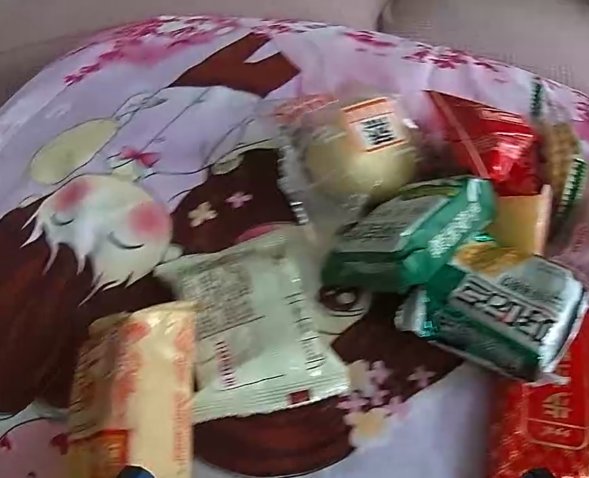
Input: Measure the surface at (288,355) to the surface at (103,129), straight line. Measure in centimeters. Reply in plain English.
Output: The distance separating the surface at (288,355) and the surface at (103,129) is roughly 20.9 cm.
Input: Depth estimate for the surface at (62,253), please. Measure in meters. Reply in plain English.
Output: Looking through the camera, the surface at (62,253) is about 0.211 m away.
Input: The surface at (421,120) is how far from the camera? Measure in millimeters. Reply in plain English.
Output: From the lens, the surface at (421,120) is about 283 mm away.
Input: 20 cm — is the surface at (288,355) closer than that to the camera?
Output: Yes
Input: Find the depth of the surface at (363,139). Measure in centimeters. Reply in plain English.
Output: The estimated depth of the surface at (363,139) from the camera is 20.3 cm.
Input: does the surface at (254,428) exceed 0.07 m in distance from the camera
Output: Yes
